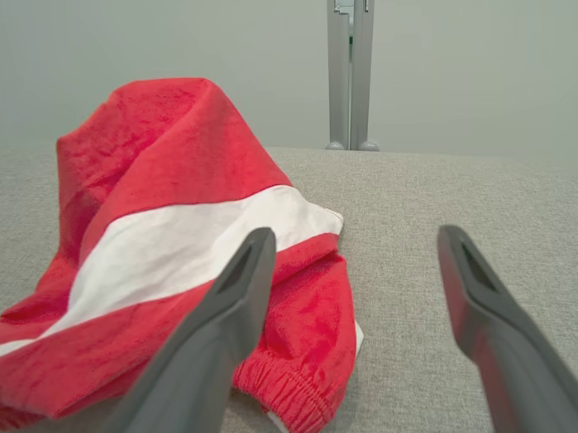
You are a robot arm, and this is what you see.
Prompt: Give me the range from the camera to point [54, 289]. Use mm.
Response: 223 millimetres

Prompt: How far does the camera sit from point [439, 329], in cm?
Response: 23 centimetres

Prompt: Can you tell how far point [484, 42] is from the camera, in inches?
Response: 25 inches

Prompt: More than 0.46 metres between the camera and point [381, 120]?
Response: Yes

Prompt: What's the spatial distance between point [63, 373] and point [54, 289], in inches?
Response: 3 inches

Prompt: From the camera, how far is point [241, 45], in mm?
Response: 717 millimetres

